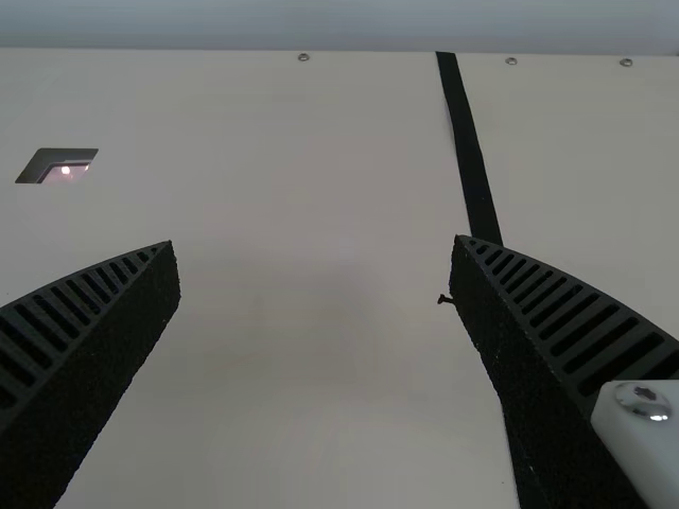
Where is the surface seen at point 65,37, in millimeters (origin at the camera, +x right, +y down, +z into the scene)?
(-381, -299, 570)

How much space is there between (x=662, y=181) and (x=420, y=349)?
294 mm

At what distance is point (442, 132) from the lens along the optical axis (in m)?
0.426

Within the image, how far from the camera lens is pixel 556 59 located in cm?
50.9

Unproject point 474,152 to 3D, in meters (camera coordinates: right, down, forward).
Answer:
(0.131, -0.100, 0.407)

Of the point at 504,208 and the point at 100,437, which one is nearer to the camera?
the point at 100,437

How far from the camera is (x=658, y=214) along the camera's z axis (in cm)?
35.8

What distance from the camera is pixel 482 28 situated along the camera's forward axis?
1.779ft

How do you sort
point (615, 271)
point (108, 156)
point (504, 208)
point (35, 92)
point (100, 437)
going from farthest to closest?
point (35, 92) > point (108, 156) > point (504, 208) > point (615, 271) > point (100, 437)

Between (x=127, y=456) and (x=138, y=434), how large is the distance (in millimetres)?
13

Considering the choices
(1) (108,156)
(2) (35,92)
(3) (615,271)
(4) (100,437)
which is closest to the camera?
(4) (100,437)

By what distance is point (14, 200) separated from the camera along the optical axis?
0.373 m

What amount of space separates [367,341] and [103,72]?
46.9 centimetres

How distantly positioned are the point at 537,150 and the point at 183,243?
13.53 inches

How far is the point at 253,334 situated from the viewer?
0.293 metres

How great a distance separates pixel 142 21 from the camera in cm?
55.1

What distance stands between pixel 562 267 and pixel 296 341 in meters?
0.215

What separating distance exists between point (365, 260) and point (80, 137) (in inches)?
13.03

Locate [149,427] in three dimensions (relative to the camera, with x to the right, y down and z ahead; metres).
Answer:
(-0.119, 0.108, 0.257)

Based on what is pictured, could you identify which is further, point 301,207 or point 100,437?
point 301,207

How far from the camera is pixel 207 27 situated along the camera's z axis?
21.82 inches

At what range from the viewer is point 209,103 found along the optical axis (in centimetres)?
46.1
